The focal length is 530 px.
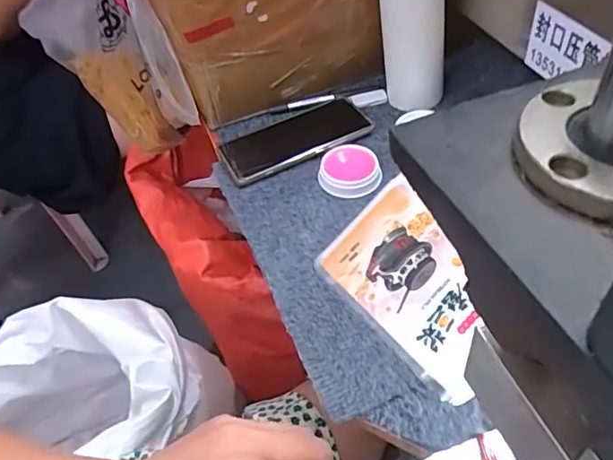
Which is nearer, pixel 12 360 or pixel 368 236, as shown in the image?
pixel 368 236

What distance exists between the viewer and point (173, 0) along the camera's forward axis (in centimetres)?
49.0

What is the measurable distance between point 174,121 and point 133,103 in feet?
0.173

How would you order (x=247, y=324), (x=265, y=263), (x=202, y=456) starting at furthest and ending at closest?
(x=247, y=324) → (x=265, y=263) → (x=202, y=456)

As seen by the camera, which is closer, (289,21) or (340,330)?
(340,330)

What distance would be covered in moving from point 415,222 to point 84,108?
0.708 m

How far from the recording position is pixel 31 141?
967 millimetres

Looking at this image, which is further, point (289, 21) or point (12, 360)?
point (12, 360)

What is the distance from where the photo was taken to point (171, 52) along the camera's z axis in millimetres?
546

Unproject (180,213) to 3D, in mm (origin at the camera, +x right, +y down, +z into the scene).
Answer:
(-186, -25, 778)

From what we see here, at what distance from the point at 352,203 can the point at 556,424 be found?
0.322 m

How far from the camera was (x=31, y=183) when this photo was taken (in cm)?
103.9

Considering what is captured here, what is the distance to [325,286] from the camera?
1.451 feet

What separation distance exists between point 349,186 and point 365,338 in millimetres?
157

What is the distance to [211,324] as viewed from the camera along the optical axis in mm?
823

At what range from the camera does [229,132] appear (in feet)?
1.947

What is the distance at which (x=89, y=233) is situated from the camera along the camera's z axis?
131.3 cm

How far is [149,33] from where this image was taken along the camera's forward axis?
0.550m

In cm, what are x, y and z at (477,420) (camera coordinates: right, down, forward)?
(11.4, 12.6, 35.9)

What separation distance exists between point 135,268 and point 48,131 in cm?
53.2

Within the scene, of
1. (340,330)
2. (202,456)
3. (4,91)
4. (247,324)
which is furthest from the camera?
(4,91)

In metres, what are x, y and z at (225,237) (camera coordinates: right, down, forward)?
(-0.112, 0.009, 0.727)
